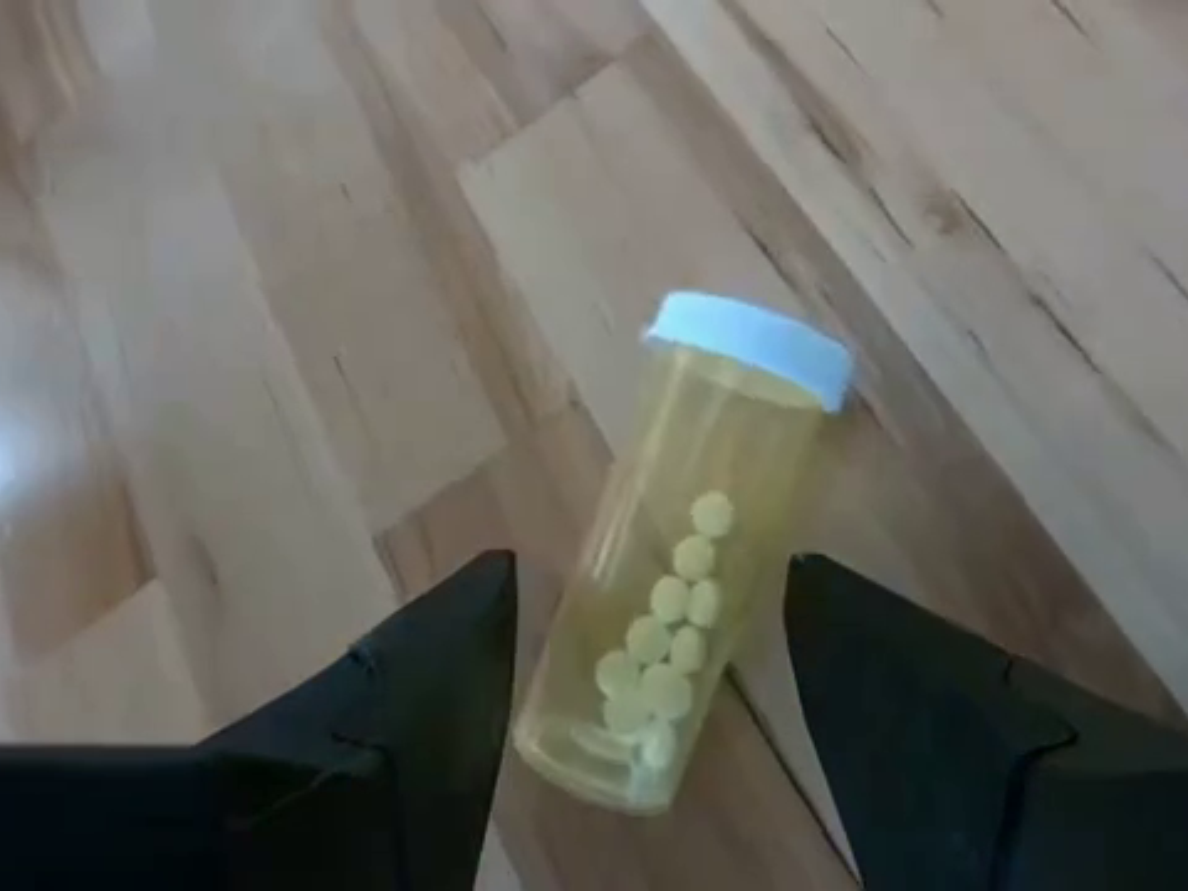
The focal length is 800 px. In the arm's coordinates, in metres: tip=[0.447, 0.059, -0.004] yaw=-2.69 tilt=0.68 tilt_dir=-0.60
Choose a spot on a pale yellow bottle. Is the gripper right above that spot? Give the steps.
Pale yellow bottle: at (746, 374)
Spot straight below the gripper: (668, 592)
Offset right in the image: about 0.012 m
Offset up in the image: about 0.030 m
Image right, in the arm's axes = (cos(yaw), sin(yaw)) = (cos(-2.69), sin(-2.69)) = (-0.900, -0.436)
Image up, in the arm's axes = (-sin(yaw), cos(yaw)) = (0.436, -0.900)
Move = offset right * image right + offset up * image up = 0.012 * (-0.900, -0.436) + 0.030 * (0.436, -0.900) = (0.002, -0.032) m
New position = tip + move = (0.447, 0.059) + (0.002, -0.032) = (0.449, 0.027) m
Distance to move = sqrt(0.002^2 + (-0.032)^2) = 0.032 m
Lined up (within 0.02 m)? 0.032 >= 0.02, so no
